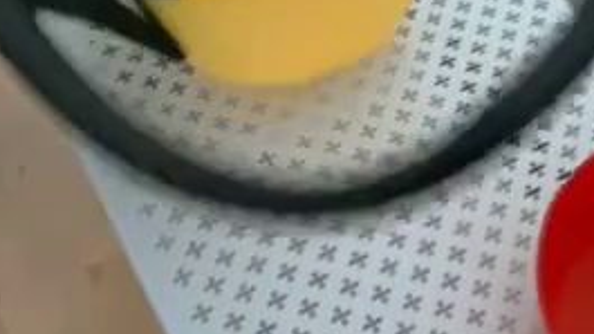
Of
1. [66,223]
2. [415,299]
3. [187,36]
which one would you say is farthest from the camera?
[66,223]

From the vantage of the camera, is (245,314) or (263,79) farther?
(263,79)

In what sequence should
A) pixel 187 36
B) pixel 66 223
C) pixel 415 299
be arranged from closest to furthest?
pixel 415 299 → pixel 187 36 → pixel 66 223

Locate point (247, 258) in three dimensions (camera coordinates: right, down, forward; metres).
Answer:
(-0.017, 0.033, 0.261)

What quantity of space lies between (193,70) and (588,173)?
169 millimetres

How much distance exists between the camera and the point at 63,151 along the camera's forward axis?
472mm

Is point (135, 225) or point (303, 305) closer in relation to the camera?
point (303, 305)

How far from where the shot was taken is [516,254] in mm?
252

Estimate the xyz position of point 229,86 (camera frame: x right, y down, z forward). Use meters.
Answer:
(-0.025, -0.032, 0.308)

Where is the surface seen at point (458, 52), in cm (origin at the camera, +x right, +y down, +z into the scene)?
(7.0, -4.9, 31.0)

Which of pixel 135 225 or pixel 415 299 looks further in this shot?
pixel 135 225

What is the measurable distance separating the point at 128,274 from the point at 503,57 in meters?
0.236

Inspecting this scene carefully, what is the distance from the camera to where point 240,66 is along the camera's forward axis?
0.281 metres

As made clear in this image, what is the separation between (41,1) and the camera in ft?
0.731

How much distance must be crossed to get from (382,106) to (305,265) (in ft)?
0.255

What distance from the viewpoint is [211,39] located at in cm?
26.8

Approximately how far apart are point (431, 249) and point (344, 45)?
0.284 ft

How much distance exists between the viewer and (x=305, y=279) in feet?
0.834

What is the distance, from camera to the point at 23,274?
0.423m

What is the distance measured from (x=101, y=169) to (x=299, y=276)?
87 mm

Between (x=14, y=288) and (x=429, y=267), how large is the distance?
259 mm

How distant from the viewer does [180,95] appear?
0.307m

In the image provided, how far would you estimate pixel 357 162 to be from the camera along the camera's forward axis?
0.922 ft
